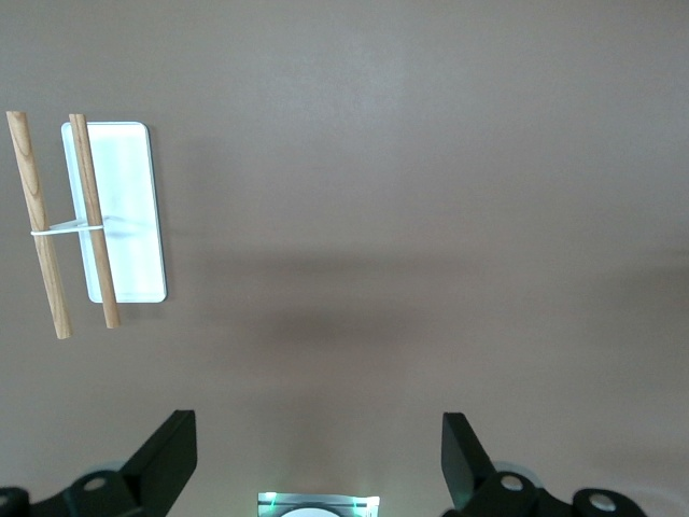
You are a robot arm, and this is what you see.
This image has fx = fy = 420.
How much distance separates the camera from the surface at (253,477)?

It's 66.1 centimeters away.

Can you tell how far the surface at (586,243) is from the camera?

Around 56.5 centimeters.

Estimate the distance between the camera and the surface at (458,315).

About 59.1 centimeters from the camera.

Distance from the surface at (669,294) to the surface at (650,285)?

About 3.1 centimeters.

